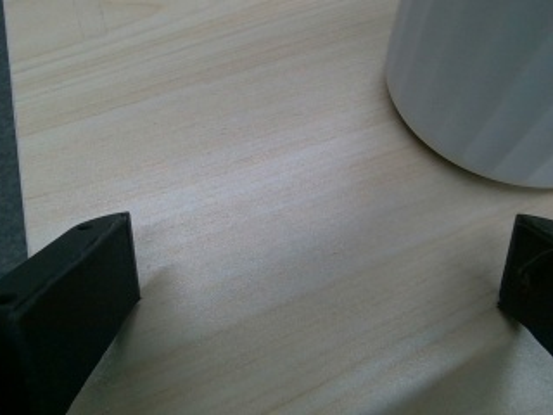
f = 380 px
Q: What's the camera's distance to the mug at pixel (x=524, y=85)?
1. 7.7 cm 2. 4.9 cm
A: 1
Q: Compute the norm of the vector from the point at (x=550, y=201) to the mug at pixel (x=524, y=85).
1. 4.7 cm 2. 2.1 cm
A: 1
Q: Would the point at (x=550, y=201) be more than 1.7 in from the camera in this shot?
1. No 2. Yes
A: 2
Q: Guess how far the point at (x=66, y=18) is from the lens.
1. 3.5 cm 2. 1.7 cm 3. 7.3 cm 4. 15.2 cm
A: 4
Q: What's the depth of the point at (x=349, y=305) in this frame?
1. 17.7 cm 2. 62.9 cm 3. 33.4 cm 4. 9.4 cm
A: 4
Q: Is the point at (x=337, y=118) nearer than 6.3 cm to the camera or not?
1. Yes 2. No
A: 2
